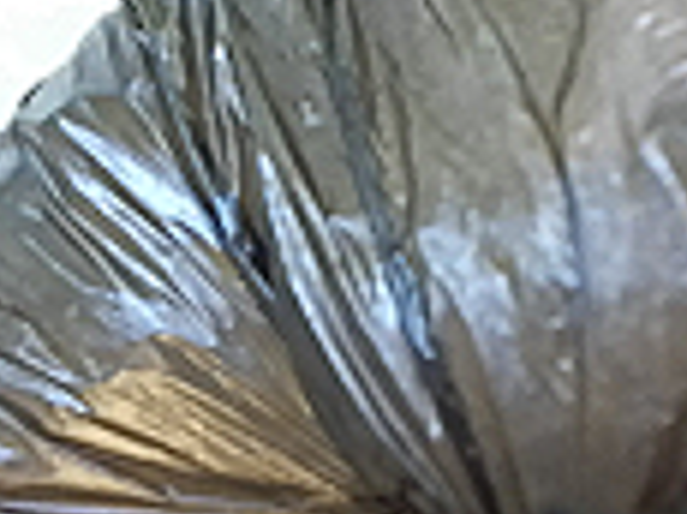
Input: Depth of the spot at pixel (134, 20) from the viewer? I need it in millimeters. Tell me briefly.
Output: The spot at pixel (134, 20) sits 149 mm from the camera.
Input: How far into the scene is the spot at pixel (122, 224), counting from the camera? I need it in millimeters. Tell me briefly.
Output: Along the camera's viewing axis, the spot at pixel (122, 224) is 141 mm out.
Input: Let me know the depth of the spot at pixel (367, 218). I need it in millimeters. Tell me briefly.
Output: From the lens, the spot at pixel (367, 218) is about 126 mm away.
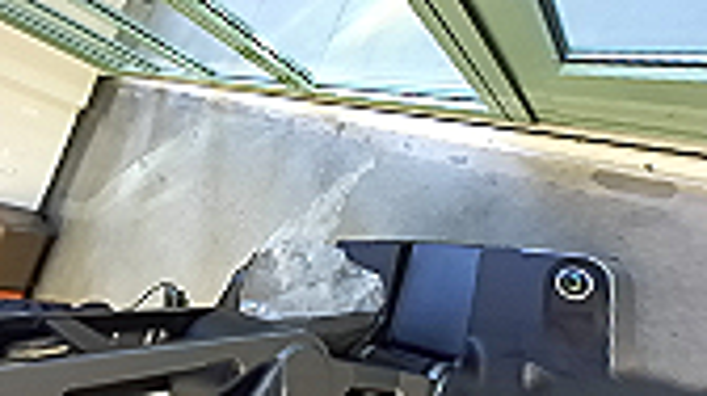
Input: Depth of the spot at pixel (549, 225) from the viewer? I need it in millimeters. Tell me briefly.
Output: The spot at pixel (549, 225) sits 916 mm from the camera.
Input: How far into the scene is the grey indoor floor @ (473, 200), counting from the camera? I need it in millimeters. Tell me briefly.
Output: Along the camera's viewing axis, the grey indoor floor @ (473, 200) is 1057 mm out.
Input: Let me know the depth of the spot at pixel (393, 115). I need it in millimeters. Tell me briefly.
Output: From the lens, the spot at pixel (393, 115) is about 1338 mm away.
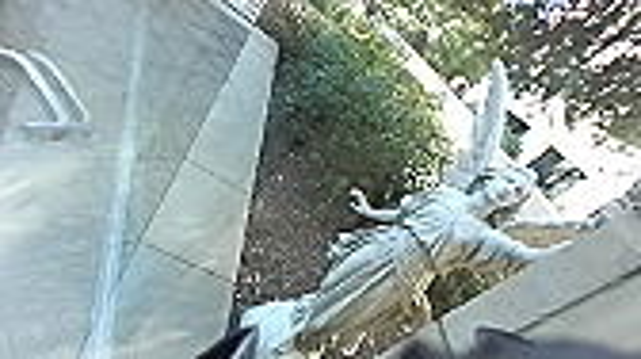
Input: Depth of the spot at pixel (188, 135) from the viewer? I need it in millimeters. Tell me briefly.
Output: The spot at pixel (188, 135) sits 1979 mm from the camera.
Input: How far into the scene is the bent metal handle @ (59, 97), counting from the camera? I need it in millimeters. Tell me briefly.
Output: Along the camera's viewing axis, the bent metal handle @ (59, 97) is 1481 mm out.
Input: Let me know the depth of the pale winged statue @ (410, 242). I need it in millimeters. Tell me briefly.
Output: From the lens, the pale winged statue @ (410, 242) is about 1014 mm away.
